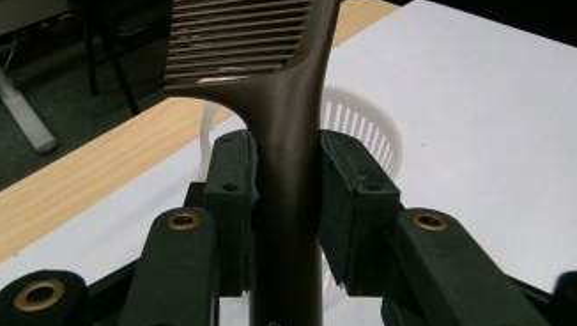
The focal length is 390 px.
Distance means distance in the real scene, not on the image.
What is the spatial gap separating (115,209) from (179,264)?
0.933 ft

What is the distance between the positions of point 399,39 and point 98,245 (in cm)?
42.1

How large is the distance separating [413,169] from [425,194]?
2.8cm

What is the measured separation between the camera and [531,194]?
0.337 metres

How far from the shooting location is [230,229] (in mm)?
78

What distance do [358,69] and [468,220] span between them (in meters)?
0.216

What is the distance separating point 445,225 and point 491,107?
1.280 ft

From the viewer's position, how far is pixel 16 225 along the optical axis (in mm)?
323

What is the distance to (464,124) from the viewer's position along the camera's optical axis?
1.293 feet

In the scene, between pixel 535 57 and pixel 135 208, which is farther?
pixel 535 57

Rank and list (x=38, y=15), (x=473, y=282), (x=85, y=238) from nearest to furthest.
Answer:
(x=473, y=282)
(x=85, y=238)
(x=38, y=15)

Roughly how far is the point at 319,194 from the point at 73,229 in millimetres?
273

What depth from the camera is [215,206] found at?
3.04 inches

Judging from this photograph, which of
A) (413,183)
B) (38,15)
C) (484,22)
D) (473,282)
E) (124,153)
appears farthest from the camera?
(38,15)

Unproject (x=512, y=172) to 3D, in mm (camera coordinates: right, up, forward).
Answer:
(196, -9, 352)

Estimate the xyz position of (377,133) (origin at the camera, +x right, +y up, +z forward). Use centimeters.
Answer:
(6.0, 2.0, 26.6)

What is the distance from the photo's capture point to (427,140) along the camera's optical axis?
0.377m

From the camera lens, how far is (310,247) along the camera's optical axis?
0.099 metres

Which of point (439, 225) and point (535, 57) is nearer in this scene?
point (439, 225)

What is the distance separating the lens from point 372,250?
8.2 cm

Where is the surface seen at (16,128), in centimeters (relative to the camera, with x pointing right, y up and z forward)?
(-99.7, 12.7, 132.7)

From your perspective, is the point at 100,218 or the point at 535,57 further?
the point at 535,57

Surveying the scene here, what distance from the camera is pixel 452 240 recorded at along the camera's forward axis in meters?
0.070
